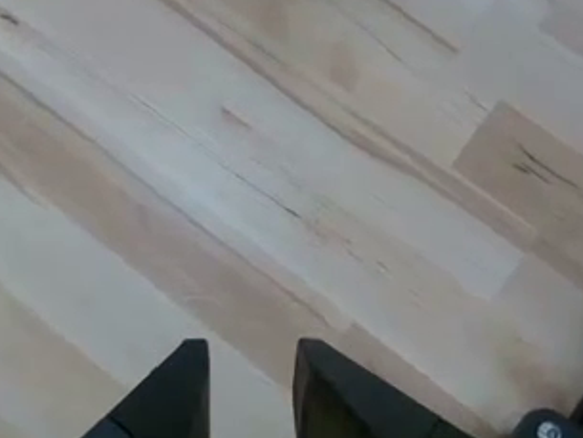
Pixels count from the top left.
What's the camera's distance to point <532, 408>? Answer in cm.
28.7 cm
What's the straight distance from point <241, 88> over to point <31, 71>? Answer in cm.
10.3 cm
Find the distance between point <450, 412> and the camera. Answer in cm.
28.1 cm
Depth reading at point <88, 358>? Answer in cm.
26.4 cm
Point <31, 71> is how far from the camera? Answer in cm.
29.3 cm
